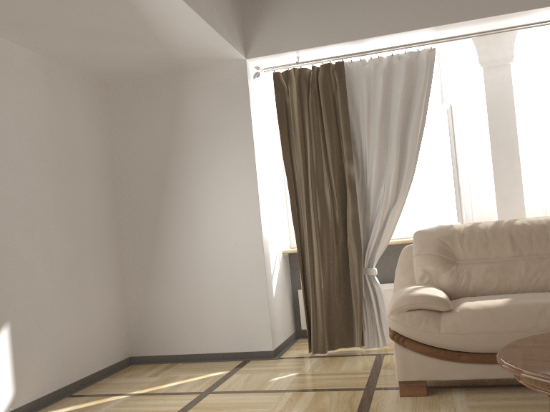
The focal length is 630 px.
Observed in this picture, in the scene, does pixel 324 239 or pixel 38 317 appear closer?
pixel 38 317

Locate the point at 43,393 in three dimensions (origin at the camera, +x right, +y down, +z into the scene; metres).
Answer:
(-1.45, 1.18, 3.88)

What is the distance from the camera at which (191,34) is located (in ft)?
13.8

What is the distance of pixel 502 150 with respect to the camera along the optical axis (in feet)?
16.4

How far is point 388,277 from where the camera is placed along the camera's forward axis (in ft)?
18.1

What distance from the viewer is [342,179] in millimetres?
4895

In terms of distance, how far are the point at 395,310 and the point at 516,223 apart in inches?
44.1

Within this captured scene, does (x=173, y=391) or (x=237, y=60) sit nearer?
(x=173, y=391)

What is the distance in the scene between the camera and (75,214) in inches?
177

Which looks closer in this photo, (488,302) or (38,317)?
(488,302)

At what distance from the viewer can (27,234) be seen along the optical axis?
390 cm

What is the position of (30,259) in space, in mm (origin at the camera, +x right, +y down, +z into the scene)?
(-1536, 334, 3898)

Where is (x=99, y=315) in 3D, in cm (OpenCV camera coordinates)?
(-131, 82, 465)

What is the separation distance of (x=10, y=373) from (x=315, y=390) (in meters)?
1.79

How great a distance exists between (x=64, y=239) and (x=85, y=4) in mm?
1623

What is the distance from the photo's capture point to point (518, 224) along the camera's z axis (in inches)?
157

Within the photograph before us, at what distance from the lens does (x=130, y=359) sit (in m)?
5.06

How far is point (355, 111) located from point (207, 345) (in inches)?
84.3

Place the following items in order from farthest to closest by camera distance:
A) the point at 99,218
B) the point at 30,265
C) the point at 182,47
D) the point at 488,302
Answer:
the point at 99,218 → the point at 182,47 → the point at 30,265 → the point at 488,302

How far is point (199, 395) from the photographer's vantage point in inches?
151

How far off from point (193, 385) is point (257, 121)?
6.92 feet

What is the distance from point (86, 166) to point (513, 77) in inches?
138

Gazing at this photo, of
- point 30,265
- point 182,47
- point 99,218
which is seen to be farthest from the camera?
point 99,218
